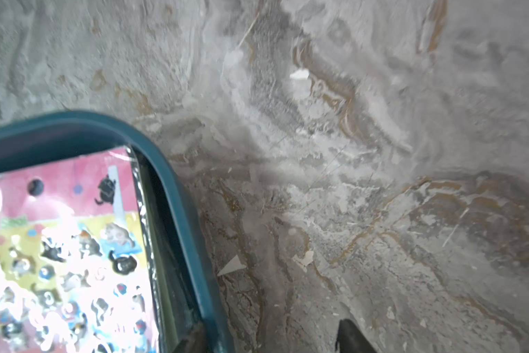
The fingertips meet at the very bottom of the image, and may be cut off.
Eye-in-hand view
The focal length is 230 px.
Seen from the wrist camera, the stickers @ (47, 267) sit off the gripper axis vertically, at 0.011 m up.
For the fingertips to be even with the stickers @ (47, 267), the arm must advance 0.024 m.
To line the gripper up with the stickers @ (47, 267), it needs to move 0.113 m left.
